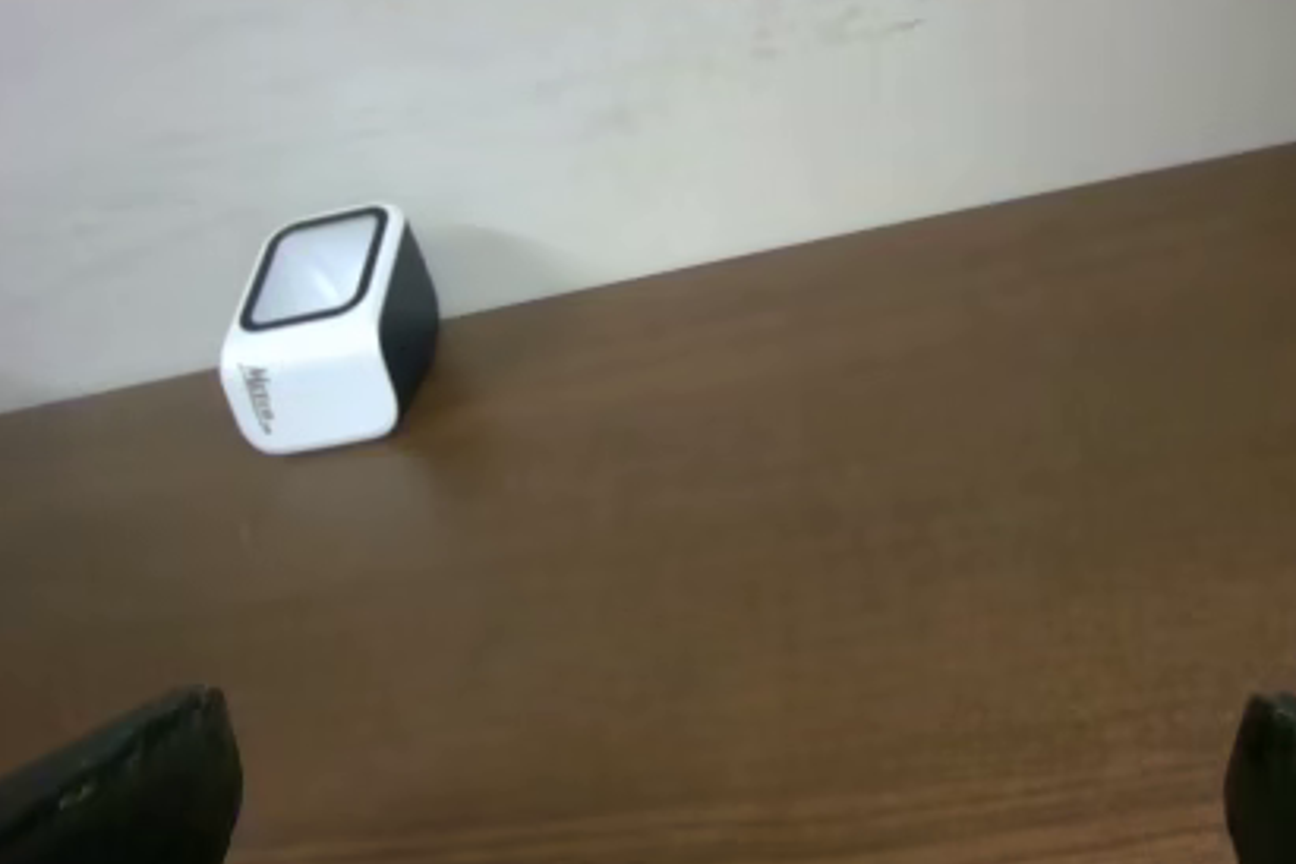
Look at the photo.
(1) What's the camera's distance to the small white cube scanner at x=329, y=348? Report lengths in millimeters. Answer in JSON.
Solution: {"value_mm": 511}
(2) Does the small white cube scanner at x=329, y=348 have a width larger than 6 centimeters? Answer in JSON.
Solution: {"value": true}
